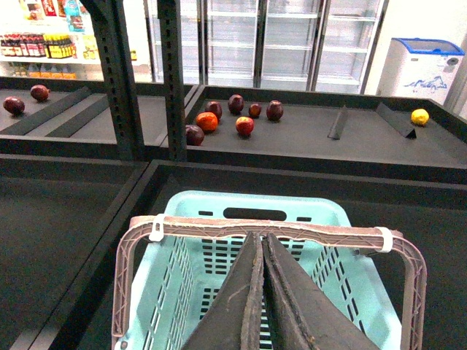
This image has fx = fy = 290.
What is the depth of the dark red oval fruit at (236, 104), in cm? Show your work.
Actual size ≈ 9.7 cm
Opposite edges: (236, 94), (236, 114)
Size in the image = 114 - 94 = 20 px
Depth = focal length · actual size / size in the image = 290 · 9.7 / 20 = 140.7 cm
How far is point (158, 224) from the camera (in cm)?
26.1
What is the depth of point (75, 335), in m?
0.446
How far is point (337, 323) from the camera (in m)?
0.060
